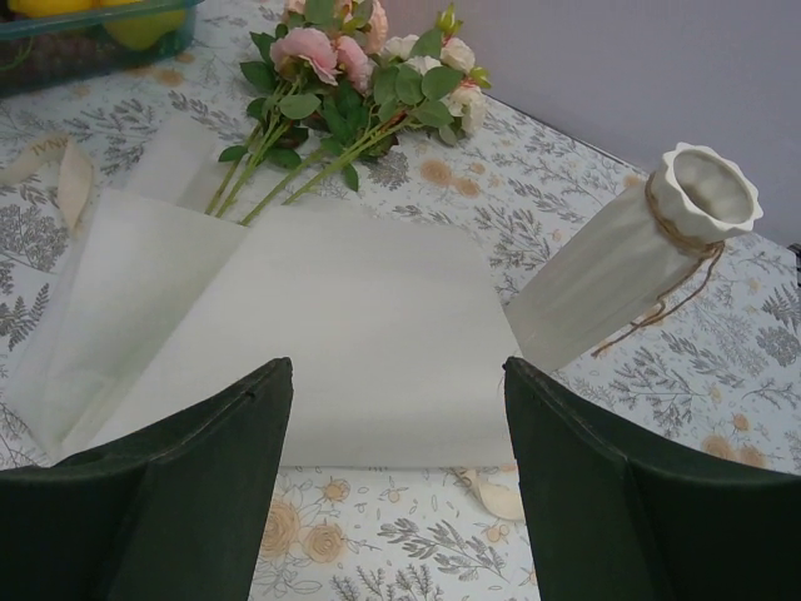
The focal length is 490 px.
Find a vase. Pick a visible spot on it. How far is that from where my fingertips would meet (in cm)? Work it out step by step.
Where the fingertips would meet: at (396, 369), depth ≈ 14.9 cm
Vase: at (646, 243), depth ≈ 31.6 cm
Forward = object depth - fingertip depth = 31.6 - 14.9 = 16.7 cm
Right of the fingertips ≈ 16.0 cm
Down from the fingertips ≈ -6.0 cm
Distance = √(forward² + right² + down²) = √(16.7² + 16.0² + (-6.0)²) = 23.9 cm
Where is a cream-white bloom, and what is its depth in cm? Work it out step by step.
Position in the image: (457, 55)
Opposite edges: (443, 47), (474, 63)
Size in the image = √((474 - 443)² + (63 - 47)²) = 35 px
True size ≈ 4.4 cm
Distance from the camera = focal length × true size / size in the image = 490 × 4.4 / 35 = 61.6 cm
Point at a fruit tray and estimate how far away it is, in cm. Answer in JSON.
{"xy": [102, 36], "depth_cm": 48.9}
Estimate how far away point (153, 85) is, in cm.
53.4
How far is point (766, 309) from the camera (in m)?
0.618
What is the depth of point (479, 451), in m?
0.400
